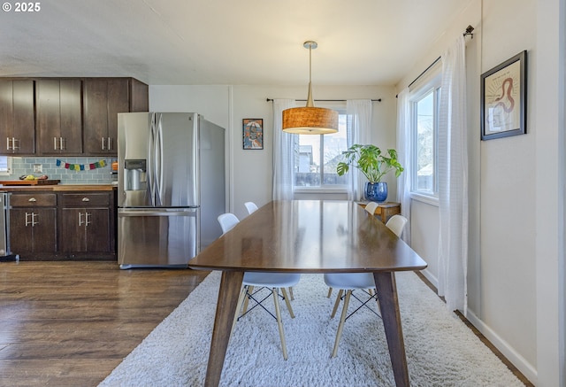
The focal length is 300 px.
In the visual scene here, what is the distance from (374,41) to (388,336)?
8.90ft

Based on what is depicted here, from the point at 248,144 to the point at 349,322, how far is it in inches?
119

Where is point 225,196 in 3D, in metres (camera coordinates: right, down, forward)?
(-0.86, 0.04, 4.46)

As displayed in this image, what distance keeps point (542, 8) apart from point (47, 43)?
4.01m

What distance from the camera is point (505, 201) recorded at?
1801 mm

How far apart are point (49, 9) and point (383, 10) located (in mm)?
2685

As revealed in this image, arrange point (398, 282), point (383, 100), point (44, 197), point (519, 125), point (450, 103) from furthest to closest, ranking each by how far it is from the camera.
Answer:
1. point (383, 100)
2. point (44, 197)
3. point (398, 282)
4. point (450, 103)
5. point (519, 125)

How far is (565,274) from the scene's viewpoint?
1.35 metres

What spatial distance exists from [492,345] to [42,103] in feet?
17.9

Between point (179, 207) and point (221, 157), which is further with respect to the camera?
point (221, 157)

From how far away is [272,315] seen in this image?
2166mm

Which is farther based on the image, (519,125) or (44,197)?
(44,197)

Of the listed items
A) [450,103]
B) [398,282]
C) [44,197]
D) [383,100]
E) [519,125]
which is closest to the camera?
[519,125]

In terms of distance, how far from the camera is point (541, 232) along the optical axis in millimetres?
1440

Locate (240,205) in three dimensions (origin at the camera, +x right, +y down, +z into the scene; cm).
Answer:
(-64, 19, 452)

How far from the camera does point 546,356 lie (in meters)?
1.41

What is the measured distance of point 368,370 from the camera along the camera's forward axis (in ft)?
5.30

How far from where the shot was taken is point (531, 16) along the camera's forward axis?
5.14ft

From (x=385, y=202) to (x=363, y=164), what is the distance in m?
0.65

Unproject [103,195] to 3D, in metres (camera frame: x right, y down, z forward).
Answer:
(-2.25, 0.02, 3.70)

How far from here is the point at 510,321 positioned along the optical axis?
176 cm

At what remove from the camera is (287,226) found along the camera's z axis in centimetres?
188

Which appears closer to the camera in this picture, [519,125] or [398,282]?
[519,125]
